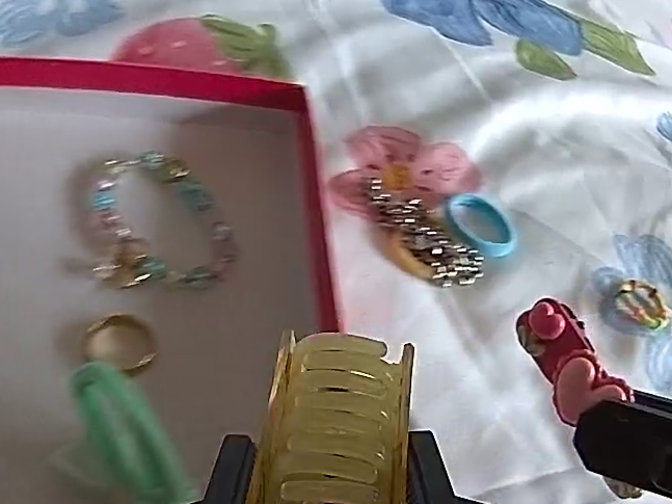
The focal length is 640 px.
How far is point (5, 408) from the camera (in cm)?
18.3
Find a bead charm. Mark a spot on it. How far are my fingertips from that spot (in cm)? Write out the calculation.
Where the fingertips would meet: pixel (327, 456), depth ≈ 13.1 cm
Bead charm: pixel (130, 265), depth ≈ 22.7 cm
Forward = object depth - fingertip depth = 22.7 - 13.1 = 9.6 cm
Right of the fingertips ≈ -7.2 cm
Down from the fingertips ≈ -4.4 cm
Distance = sqrt(forward^2 + right^2 + down^2) = sqrt(9.6^2 + (-7.2)^2 + (-4.4)^2) = 12.8 cm
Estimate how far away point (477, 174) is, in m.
0.329
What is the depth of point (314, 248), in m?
0.237
